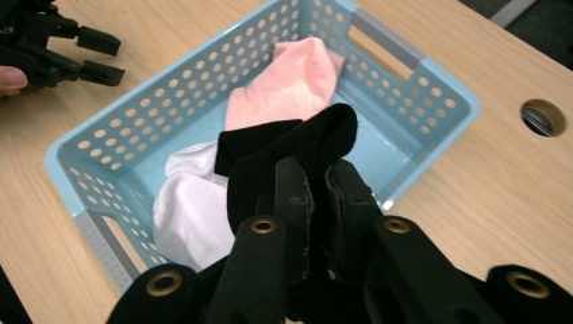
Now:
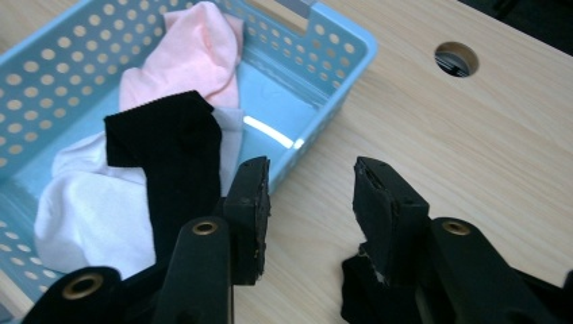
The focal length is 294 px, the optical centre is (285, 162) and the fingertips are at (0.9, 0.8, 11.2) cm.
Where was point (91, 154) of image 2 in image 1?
[198, 160]
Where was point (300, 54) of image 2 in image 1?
[395, 97]
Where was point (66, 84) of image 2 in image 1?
[190, 97]
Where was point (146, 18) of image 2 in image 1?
[261, 46]
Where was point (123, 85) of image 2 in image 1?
[231, 102]
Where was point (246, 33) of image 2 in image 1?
[344, 68]
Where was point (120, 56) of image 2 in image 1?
[233, 76]
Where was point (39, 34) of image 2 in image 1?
[186, 58]
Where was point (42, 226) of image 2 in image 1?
[160, 218]
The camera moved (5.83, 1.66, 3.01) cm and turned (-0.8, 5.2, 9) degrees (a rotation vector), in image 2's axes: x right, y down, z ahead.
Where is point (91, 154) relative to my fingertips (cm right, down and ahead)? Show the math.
Match in image 1: (198, 160)
Lens distortion: small
Corrected for the turn = (198, 160) rotated by (0.8, -5.2, -9) degrees = (169, 172)
Parallax in x = 169 - 91 = 78 px
Pixels from centre = 169 - 285 = -116 px
Depth = (focal length * move right - pixels from centre * move ahead) / parallax = (294 * 5.83 - (-116) * 3.01) / 78 = (1714.02 - (-349.16)) / 78 = 2063.18 / 78 = 26.5 cm
Right of the camera: about -17.7 cm
Down from the camera: about -0.7 cm
From the fingertips = (right, down, depth) - fingertips = (-17.7, -0.7, 26.5) - (0.9, 0.8, 11.2) = (-18.6, -1.5, 15.3) cm
If I closed now, would that point be between the fingertips? no
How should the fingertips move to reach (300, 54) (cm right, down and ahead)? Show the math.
Match in image 1: (395, 97)
Lens distortion: small
Corrected for the turn = (395, 97) rotated by (0.8, -5.2, -9) degrees = (355, 81)
Parallax in x = 355 - 300 = 55 px
Pixels from centre = 355 - 285 = 70 px
Depth = (focal length * move right - pixels from centre * move ahead) / parallax = (294 * 5.83 - 70 * 3.01) / 55 = (1714.02 - 210.7) / 55 = 1503.32 / 55 = 27.3 cm
Right of the camera = (x - centre x) * depth / focal length = (300 - 285) * 27.3 / 294 = 1.4 cm
Down from the camera = (y - centre y) * depth / focal length = (54 - 162) * 27.3 / 294 = -10.0 cm
From the fingertips = (right, down, depth) - fingertips = (1.4, -10.0, 27.3) - (0.9, 0.8, 11.2) = (0.5, -10.8, 16.1) cm
If I closed now, would that point be between the fingertips? no
